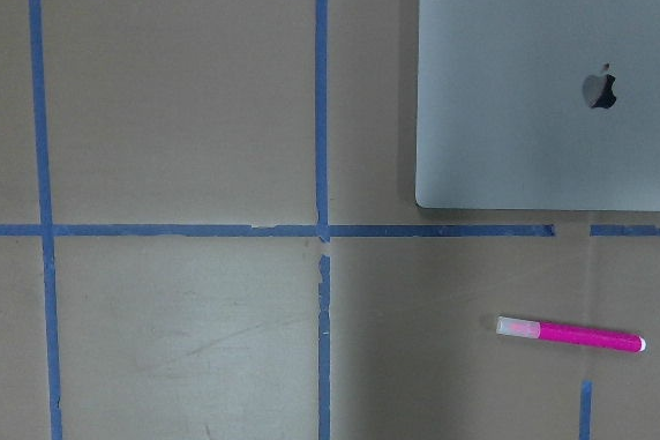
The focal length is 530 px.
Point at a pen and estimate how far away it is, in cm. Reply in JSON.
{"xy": [572, 333], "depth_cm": 47.7}
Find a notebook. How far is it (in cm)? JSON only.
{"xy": [572, 99], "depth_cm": 45.7}
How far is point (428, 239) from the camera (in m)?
0.475
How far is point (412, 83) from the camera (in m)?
0.460
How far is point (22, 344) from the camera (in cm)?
47.6
